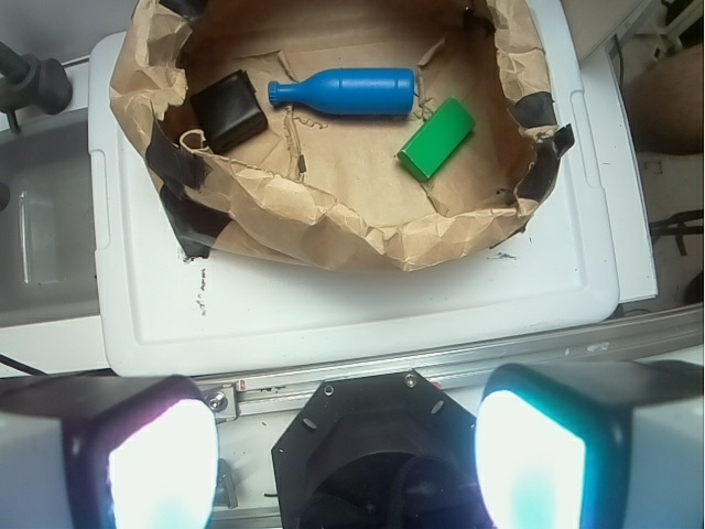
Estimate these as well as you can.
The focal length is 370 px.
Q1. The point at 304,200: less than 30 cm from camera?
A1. Yes

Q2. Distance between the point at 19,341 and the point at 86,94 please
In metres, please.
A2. The distance is about 0.224 m.

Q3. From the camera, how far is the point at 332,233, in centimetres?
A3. About 17.4 cm.

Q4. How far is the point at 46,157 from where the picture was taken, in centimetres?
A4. 30.2 cm, roughly.

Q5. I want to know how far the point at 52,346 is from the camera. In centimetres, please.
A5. The depth is 29.1 cm.

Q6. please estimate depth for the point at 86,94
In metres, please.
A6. Roughly 0.302 m.

